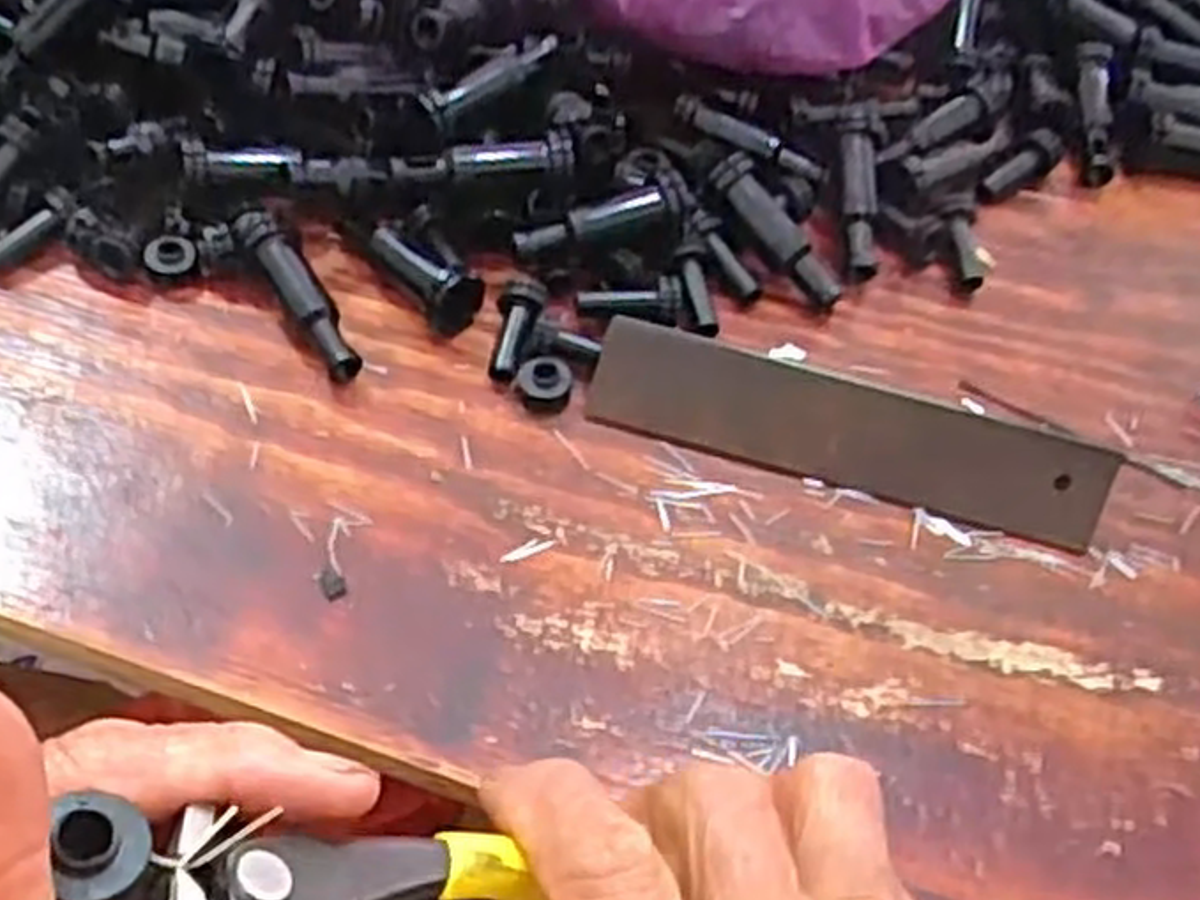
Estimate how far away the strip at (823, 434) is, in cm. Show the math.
Edges: (596, 366), (1107, 503)
Actual size ~ 18.1 cm
Size in the image = sqrt((1107 - 596)**2 + (503 - 366)**2) = 529 px
Focal length ~ 1290 px
Distance from the camera = focal length * actual size / size in the image = 1290 * 18.1 / 529 = 44.1 cm
